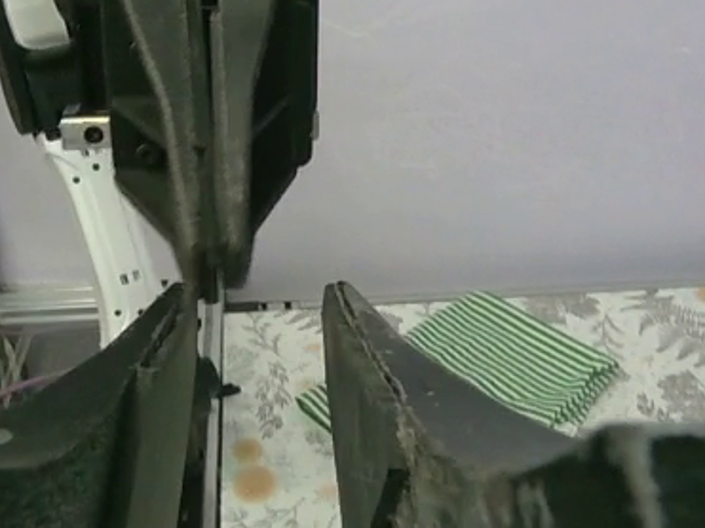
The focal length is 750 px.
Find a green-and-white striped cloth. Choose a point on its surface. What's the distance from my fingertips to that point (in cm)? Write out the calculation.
Where the fingertips would meet: pixel (261, 295), depth ≈ 14.9 cm
Green-and-white striped cloth: pixel (514, 356), depth ≈ 77.7 cm
Forward = object depth - fingertip depth = 77.7 - 14.9 = 62.8 cm
Right of the fingertips ≈ 26.1 cm
Down from the fingertips ≈ 14.3 cm
Straight-line distance = √(forward² + right² + down²) = √(62.8² + 26.1² + 14.3²) = 69.5 cm
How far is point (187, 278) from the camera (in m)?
0.163
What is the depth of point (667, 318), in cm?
84.1
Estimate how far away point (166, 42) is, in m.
0.175
